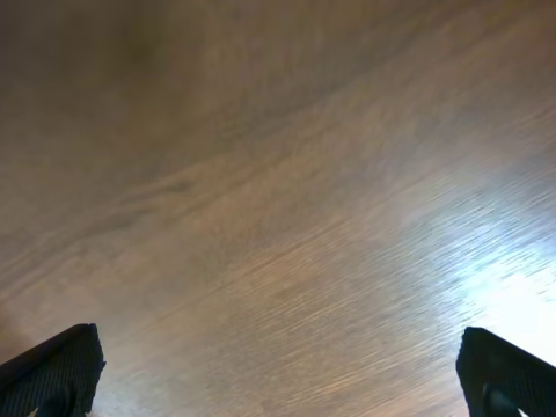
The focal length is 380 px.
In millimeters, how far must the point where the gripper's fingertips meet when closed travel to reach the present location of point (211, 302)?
192

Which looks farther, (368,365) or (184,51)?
(368,365)

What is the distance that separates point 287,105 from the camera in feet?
0.802

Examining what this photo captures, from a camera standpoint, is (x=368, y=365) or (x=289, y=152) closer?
(x=289, y=152)

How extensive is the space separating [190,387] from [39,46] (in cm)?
27.0

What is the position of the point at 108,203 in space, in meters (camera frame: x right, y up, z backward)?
(-0.122, 0.004, -0.269)

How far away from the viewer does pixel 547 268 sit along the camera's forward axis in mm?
251

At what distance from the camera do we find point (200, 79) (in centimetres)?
24.6

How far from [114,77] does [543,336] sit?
345 millimetres

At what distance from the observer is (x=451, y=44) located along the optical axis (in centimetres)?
22.9

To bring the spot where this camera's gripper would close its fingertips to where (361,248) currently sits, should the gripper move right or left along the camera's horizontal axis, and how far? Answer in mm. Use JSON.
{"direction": "right", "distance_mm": 59}

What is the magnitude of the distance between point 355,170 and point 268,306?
0.378 feet

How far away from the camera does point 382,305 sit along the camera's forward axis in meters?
0.267

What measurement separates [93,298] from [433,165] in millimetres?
264

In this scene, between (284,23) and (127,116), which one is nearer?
(284,23)

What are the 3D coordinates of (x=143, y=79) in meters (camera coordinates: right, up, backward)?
(-0.090, 0.086, -0.249)

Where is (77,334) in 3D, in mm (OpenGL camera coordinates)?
(-46, -29, -86)

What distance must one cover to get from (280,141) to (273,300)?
11.4 centimetres

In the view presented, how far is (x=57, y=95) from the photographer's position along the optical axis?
0.839ft

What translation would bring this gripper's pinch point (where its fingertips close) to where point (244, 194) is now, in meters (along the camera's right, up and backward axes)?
(-0.022, 0.044, -0.164)

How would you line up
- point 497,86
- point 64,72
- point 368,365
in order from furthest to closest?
point 368,365 > point 64,72 > point 497,86

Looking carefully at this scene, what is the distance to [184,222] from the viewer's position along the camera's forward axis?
0.267 metres

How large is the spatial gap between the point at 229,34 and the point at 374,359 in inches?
9.74

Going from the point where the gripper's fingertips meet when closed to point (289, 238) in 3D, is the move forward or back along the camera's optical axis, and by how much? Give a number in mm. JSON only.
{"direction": "forward", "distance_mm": 168}

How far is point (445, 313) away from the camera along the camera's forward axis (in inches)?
10.39

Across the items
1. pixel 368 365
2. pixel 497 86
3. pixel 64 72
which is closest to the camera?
pixel 497 86

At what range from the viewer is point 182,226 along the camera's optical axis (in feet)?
0.878
